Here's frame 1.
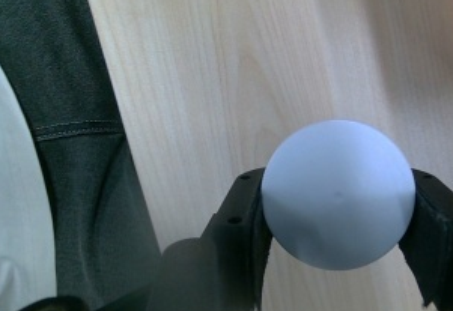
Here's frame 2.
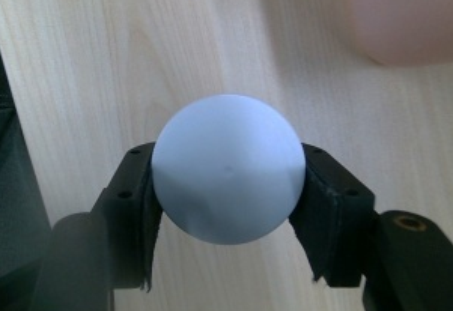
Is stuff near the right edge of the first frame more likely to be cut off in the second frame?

No.

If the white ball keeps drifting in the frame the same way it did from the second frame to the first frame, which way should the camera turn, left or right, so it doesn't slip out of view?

Right.

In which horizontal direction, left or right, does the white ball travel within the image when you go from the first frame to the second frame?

Left.

